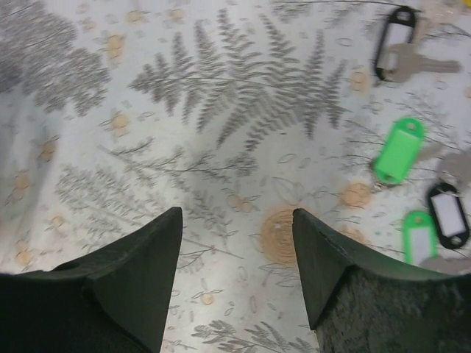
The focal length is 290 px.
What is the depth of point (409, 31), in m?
0.19
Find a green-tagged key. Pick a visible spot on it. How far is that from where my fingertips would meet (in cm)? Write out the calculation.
Where the fingertips would meet: at (236, 215), depth ≈ 14.9 cm
Green-tagged key: at (398, 151), depth ≈ 19.8 cm
Forward = object depth - fingertip depth = 19.8 - 14.9 = 4.9 cm
Right of the fingertips ≈ 11.2 cm
Down from the fingertips ≈ -3.8 cm
Straight-line distance = √(forward² + right² + down²) = √(4.9² + 11.2² + (-3.8)²) = 12.8 cm
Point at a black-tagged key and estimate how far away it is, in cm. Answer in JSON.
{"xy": [394, 44], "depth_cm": 19.3}
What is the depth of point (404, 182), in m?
0.20
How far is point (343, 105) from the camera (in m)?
0.20
